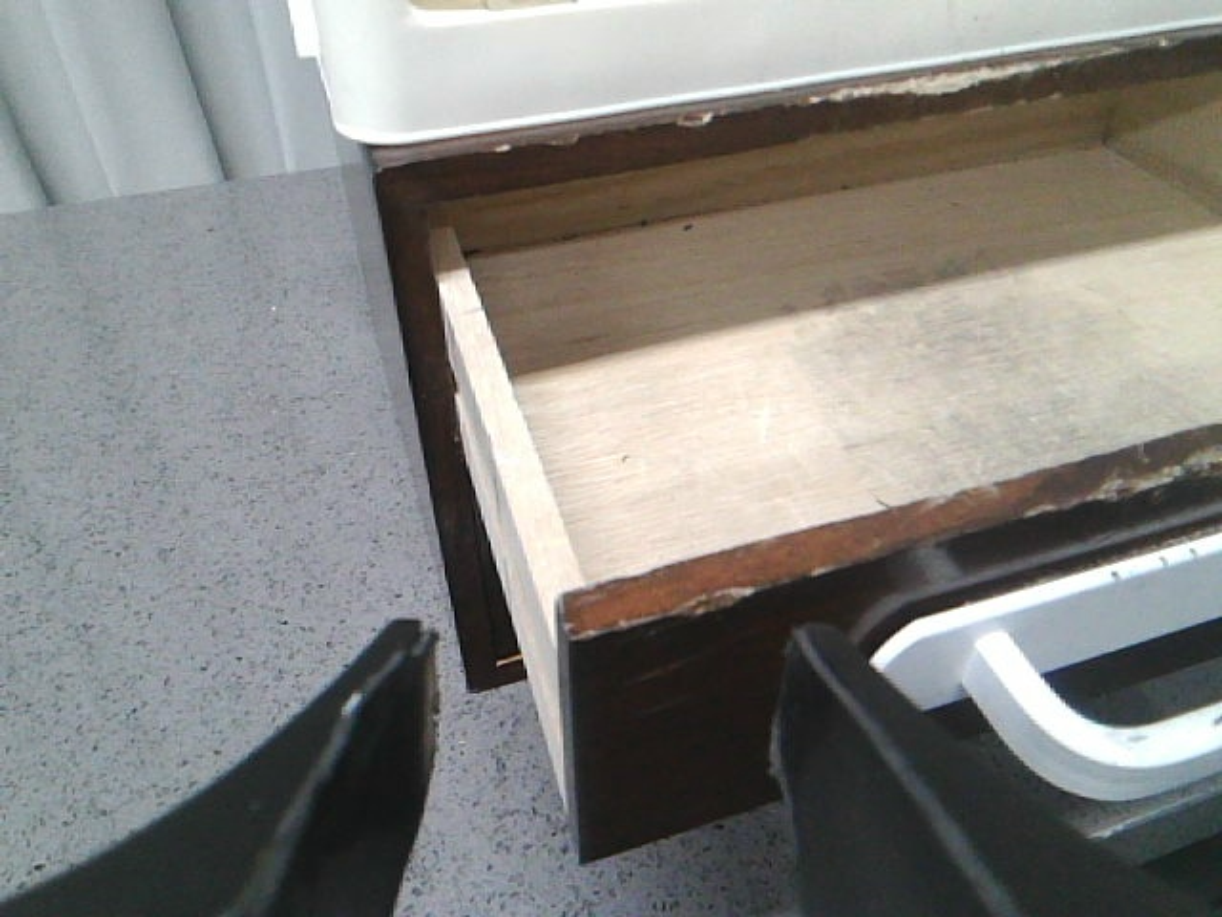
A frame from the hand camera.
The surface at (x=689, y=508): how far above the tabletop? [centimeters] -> 11.4 cm
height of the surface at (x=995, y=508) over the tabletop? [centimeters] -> 18.7 cm
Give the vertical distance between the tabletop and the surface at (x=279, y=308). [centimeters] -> 0.0 cm
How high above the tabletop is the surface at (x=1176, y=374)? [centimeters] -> 11.2 cm
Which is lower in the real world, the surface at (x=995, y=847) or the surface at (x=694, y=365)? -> The surface at (x=694, y=365)
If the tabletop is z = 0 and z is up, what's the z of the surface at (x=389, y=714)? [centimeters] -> 22.6 cm
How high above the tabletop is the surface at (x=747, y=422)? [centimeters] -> 11.6 cm
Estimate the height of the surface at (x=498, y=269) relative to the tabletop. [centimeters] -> 13.4 cm
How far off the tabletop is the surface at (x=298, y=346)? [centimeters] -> 0.0 cm
